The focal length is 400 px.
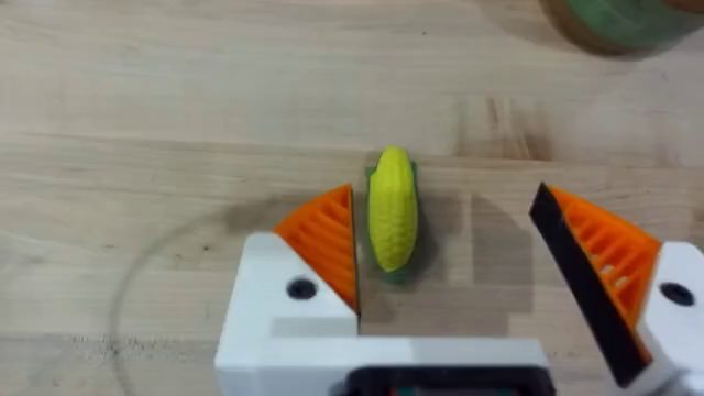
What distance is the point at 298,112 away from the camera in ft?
0.684

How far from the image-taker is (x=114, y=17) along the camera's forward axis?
0.653 ft

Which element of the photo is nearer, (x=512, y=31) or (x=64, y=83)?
(x=64, y=83)

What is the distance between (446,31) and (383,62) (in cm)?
3.8

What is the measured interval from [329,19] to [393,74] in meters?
0.044

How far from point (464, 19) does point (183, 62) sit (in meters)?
0.150

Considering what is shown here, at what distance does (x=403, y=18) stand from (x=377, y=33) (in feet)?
0.054

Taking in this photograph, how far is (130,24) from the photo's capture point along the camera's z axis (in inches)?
7.88

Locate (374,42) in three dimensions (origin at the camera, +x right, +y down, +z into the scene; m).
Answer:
(0.014, -0.085, 0.213)

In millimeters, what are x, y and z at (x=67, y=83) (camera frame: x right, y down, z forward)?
(-139, -59, 198)

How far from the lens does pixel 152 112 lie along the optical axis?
0.660 feet

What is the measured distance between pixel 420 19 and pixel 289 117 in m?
0.088

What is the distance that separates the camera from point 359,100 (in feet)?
0.695

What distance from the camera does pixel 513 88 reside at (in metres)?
0.219

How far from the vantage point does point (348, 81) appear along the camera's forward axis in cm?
21.1

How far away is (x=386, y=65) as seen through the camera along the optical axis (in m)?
0.213

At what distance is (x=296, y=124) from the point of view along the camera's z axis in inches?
8.18

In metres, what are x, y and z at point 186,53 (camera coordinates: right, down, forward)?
(-0.083, -0.076, 0.204)

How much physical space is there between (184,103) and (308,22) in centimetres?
7.6
